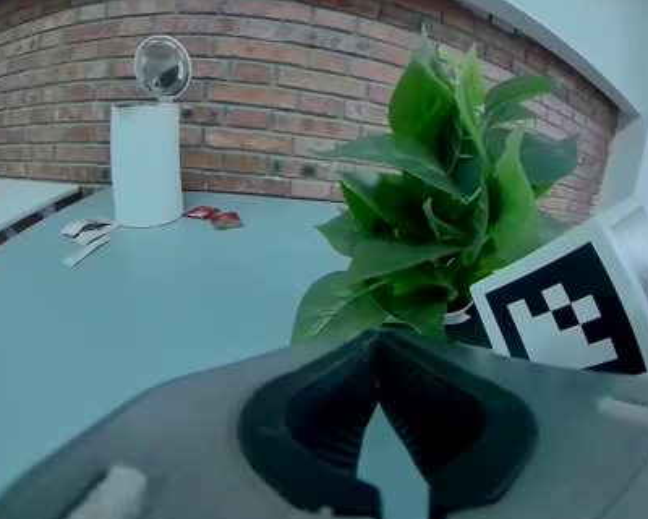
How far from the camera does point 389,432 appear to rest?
0.566 feet

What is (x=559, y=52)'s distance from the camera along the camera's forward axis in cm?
38.5

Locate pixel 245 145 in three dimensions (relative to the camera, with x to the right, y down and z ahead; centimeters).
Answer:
(-20.8, -28.2, 57.7)

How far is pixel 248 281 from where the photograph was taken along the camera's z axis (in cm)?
32.7

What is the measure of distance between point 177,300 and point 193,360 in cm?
9.0

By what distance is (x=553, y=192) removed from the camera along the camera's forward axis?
726 mm

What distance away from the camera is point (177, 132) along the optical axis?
0.406 metres

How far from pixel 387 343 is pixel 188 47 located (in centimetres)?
73.3

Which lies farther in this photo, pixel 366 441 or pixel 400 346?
pixel 366 441

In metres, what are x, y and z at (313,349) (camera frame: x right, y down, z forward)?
(-0.005, 0.035, 0.095)

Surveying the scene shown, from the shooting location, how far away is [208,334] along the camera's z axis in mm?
244

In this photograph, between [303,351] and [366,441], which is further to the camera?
[366,441]

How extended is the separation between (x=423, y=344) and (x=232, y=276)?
11.38 inches

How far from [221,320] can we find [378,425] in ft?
0.602

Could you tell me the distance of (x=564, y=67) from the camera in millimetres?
457

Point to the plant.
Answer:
(441,193)

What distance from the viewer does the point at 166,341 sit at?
0.746 feet

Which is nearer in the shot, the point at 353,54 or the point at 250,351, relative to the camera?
the point at 250,351
